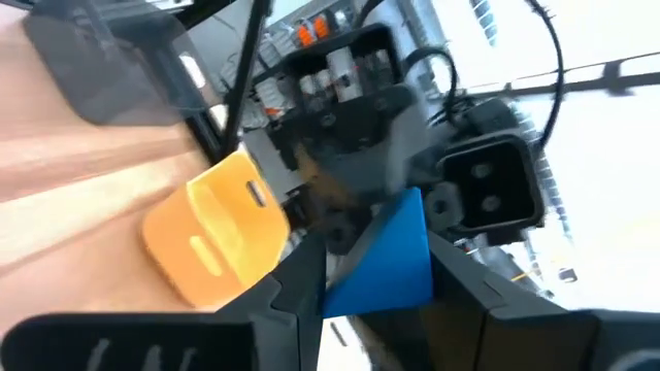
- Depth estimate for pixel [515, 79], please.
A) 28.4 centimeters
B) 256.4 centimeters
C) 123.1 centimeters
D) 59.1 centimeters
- B
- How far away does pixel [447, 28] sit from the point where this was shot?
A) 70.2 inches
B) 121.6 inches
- B
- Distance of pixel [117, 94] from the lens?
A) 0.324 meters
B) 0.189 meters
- A
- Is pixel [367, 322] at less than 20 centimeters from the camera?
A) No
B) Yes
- B
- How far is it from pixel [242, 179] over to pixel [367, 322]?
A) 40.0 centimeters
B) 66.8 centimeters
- A
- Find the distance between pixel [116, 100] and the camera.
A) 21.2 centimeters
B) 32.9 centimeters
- B
